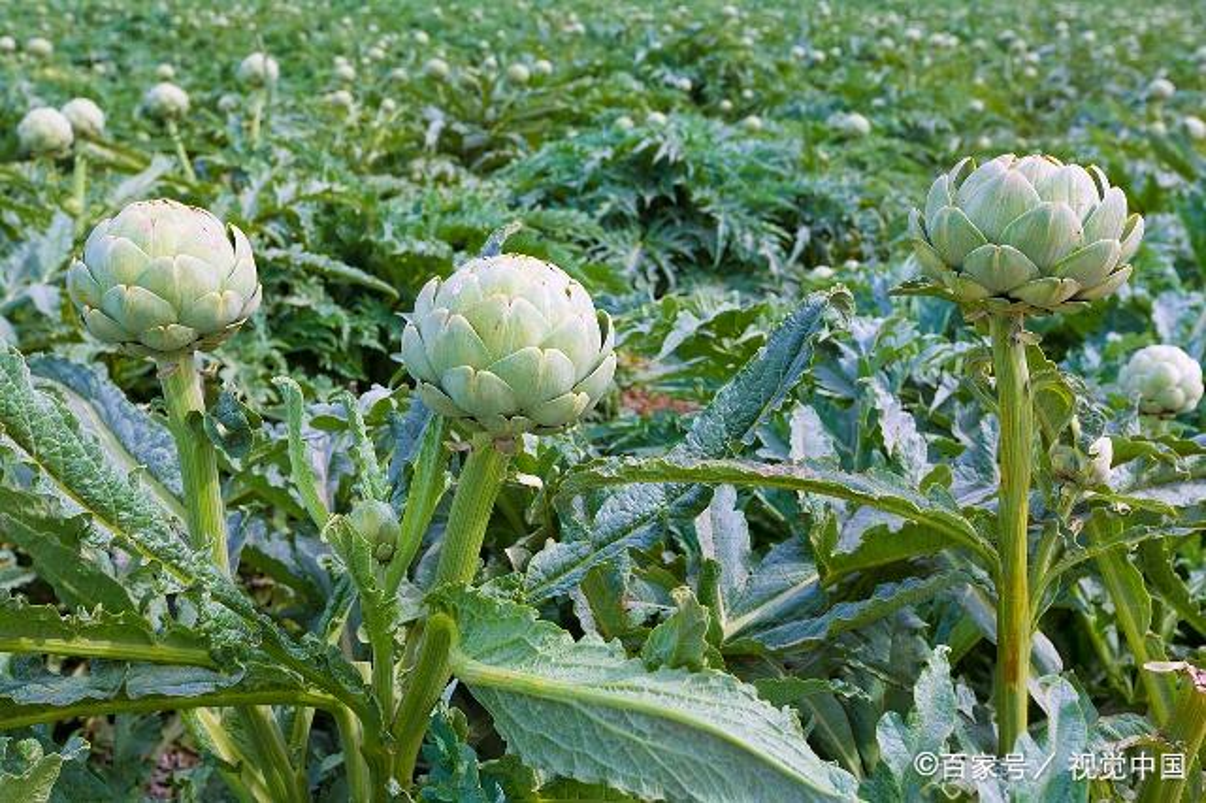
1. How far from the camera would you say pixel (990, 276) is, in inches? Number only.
32.7
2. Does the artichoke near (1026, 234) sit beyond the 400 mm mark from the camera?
yep
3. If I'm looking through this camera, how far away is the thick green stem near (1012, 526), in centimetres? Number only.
88.4
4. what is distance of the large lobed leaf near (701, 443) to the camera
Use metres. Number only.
0.873
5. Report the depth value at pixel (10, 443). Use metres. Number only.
0.813
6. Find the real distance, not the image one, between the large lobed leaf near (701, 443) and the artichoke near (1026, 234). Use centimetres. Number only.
17.8
